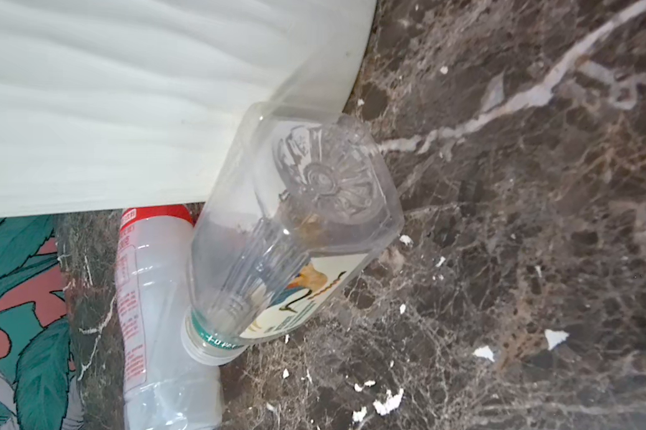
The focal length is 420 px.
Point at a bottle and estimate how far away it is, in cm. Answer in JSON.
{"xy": [301, 214], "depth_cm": 14.7}
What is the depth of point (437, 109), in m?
0.17
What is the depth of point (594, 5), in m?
0.13
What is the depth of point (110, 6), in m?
0.12
